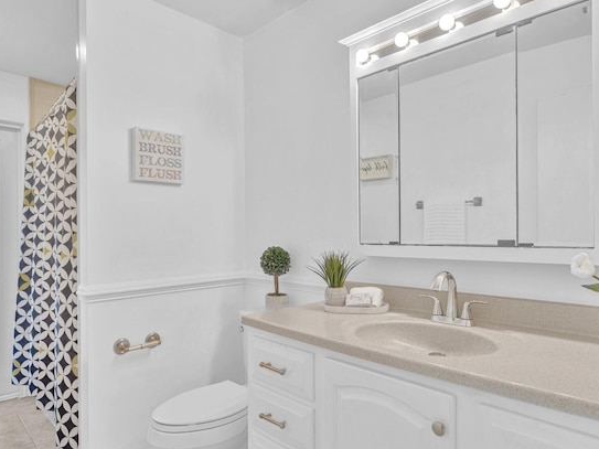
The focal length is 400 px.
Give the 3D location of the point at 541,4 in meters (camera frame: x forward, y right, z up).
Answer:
(1.29, 0.77, 0.70)

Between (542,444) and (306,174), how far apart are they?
1569 mm

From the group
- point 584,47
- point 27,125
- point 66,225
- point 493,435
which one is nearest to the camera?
point 493,435

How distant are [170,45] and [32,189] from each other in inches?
54.4

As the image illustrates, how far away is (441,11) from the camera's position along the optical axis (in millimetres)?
1545

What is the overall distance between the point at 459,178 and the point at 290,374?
36.5 inches

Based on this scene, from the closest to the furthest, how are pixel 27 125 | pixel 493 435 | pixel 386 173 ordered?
pixel 493 435 < pixel 386 173 < pixel 27 125

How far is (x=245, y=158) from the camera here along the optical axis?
99.9 inches

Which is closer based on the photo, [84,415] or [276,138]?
[84,415]

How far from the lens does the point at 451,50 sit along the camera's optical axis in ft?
5.00

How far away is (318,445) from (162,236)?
1369 mm

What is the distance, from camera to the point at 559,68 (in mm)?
1257

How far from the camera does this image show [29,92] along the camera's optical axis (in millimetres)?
3149

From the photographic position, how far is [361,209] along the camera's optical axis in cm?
180

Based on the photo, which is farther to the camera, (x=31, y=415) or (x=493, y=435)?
(x=31, y=415)

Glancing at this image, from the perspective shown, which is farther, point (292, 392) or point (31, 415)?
point (31, 415)

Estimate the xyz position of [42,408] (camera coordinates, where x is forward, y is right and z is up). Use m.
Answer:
(2.45, -1.57, -1.13)

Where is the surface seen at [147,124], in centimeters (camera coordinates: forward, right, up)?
(212, -79, 52)

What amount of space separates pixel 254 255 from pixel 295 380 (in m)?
1.21

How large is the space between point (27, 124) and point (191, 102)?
1.68 metres

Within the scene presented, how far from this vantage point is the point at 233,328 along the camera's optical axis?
8.08 ft

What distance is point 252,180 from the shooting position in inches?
97.7

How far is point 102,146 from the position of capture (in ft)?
6.42
